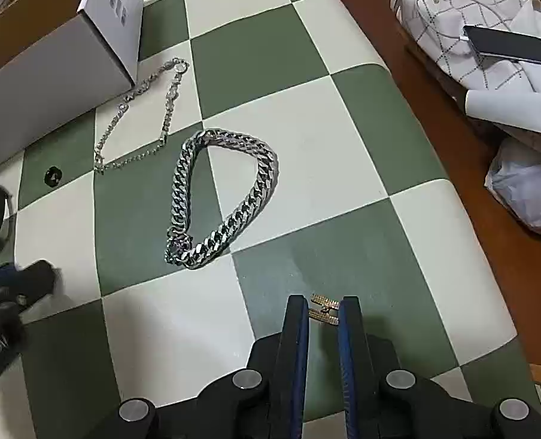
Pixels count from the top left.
Question: Is it pixel (284, 241) or pixel (130, 202) that's closer to the camera? Answer in a sentence.
Answer: Pixel (284, 241) is closest.

Question: What distance is pixel (479, 236) from the camera at? Answer in a sentence.
Answer: The camera is 56.4 cm from pixel (479, 236).

Question: Between pixel (107, 246) and pixel (21, 143), what's closest to the camera? Answer in a sentence.
Answer: It looks like pixel (107, 246) is nearer.

Question: How far into the scene is pixel (500, 362), counting from the camera? Tell me briefly.
Answer: 12.3 cm from the camera.

Question: Give me the depth of pixel (118, 366). Tell me briefly.
Answer: Approximately 16.3 cm.

Question: How far off is pixel (479, 236) from pixel (500, 362)? Answer in a sentence.
Answer: That's roughly 51.5 cm.

